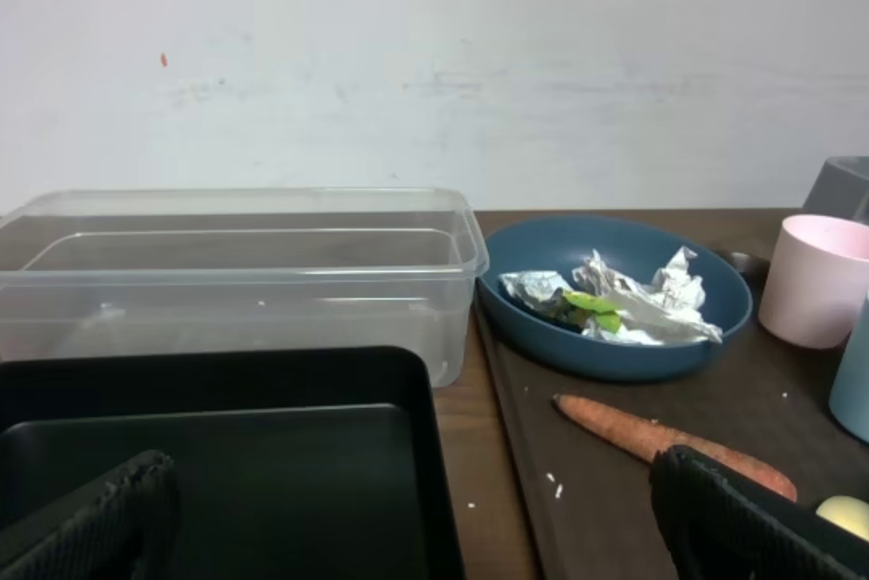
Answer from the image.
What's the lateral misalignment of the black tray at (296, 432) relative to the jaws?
70 mm left
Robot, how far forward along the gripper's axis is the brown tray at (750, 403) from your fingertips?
roughly 207 mm
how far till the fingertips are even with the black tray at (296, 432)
roughly 178 mm
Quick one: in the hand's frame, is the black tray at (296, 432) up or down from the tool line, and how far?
146 mm down
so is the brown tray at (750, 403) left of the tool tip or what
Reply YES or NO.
NO
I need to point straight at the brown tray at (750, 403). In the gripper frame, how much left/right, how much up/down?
226 mm right, 148 mm down
